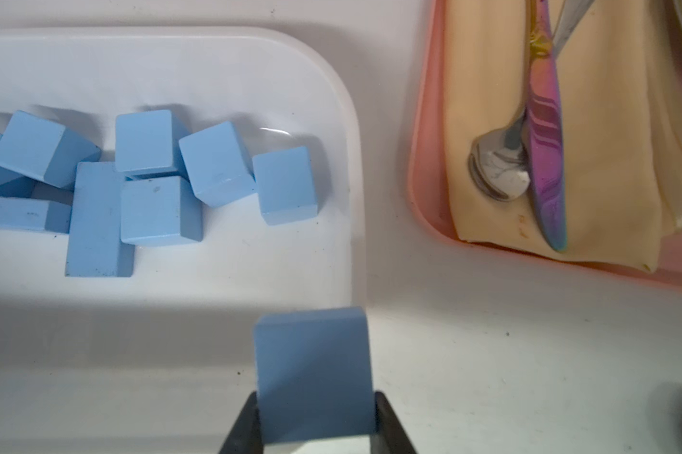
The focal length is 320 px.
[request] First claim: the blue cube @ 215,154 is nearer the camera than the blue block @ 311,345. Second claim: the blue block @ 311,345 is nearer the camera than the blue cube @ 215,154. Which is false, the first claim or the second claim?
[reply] The first claim
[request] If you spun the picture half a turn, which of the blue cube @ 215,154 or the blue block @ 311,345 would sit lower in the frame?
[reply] The blue cube
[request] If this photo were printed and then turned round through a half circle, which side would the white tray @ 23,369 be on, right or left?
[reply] Right
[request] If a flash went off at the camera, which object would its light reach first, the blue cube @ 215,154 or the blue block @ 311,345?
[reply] The blue block
